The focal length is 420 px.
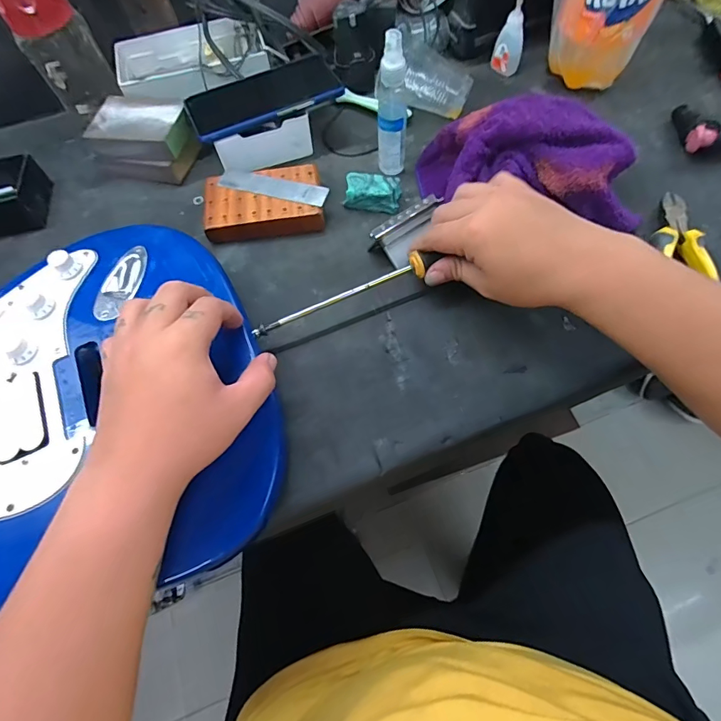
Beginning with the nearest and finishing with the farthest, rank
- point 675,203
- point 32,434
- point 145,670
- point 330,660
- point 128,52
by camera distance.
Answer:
point 32,434
point 675,203
point 330,660
point 128,52
point 145,670

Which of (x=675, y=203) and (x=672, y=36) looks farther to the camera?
(x=672, y=36)

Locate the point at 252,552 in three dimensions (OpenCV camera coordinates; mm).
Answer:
(-161, 285, 623)

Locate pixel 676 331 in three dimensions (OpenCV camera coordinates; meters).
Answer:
(0.208, -0.019, 0.276)

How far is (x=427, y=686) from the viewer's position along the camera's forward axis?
32.8 centimetres

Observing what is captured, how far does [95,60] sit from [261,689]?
0.734m

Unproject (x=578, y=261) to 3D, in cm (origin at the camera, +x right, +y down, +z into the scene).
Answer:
(15.6, -7.0, 29.9)

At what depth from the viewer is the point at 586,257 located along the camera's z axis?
29.7 centimetres

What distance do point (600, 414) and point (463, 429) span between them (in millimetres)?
871

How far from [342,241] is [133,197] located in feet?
0.816

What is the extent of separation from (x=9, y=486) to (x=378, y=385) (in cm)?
28.5

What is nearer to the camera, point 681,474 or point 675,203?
point 675,203

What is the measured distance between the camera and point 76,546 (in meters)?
0.239

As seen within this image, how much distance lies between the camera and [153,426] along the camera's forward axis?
26.0 centimetres

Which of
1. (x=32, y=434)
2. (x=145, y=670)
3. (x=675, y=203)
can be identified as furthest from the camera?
(x=145, y=670)

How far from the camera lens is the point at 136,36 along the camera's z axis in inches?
20.38

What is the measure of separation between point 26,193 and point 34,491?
33.8 cm

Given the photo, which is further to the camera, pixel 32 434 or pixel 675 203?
pixel 675 203

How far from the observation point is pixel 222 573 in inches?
39.58

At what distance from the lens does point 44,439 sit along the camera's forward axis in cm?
31.3

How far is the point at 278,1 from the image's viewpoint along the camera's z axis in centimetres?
53.6

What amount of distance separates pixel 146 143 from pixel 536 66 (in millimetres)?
483

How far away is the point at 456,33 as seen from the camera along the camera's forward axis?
0.525 metres
